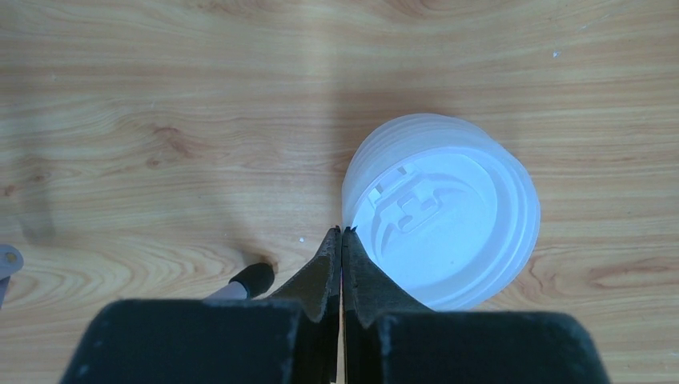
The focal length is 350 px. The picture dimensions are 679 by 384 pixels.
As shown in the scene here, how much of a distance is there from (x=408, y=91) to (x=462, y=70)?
0.032 m

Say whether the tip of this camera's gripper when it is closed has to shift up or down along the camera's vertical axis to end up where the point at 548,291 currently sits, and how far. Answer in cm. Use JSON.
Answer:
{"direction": "down", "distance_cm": 4.7}

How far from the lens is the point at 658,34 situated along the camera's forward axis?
0.185 metres

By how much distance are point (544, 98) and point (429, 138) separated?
4.08 inches

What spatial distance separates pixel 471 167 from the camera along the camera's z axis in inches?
5.75

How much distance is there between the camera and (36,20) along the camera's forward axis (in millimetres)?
189

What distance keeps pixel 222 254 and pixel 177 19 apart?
0.464 feet

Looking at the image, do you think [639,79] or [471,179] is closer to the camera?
[471,179]

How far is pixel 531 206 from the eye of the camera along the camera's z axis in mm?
152

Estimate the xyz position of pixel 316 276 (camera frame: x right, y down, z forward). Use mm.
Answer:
(-8, 22, 93)

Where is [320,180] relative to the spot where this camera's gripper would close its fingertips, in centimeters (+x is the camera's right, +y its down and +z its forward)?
(-1.4, -2.7, 6.2)

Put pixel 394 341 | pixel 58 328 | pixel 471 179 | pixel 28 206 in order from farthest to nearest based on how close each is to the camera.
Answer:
pixel 58 328
pixel 28 206
pixel 471 179
pixel 394 341

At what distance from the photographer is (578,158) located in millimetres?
205

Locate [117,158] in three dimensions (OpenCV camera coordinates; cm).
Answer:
(-14.0, -2.2, 21.0)

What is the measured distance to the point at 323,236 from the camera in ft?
0.728

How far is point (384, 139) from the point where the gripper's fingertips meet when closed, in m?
0.045

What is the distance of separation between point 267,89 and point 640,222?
0.801 feet

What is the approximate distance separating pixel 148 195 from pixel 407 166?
0.168 meters

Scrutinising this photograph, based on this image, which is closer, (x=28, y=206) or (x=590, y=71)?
(x=590, y=71)

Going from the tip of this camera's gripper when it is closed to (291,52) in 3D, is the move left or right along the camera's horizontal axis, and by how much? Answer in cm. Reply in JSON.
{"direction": "left", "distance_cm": 2.9}

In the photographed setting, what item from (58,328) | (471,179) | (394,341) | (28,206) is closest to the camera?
(394,341)

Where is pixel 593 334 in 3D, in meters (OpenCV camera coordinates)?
(0.173, 0.097, 0.238)

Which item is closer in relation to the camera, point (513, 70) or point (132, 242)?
point (513, 70)

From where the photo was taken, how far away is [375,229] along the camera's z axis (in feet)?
0.492

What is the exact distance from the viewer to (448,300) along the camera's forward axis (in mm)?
169

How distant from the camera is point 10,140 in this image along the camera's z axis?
0.683 ft
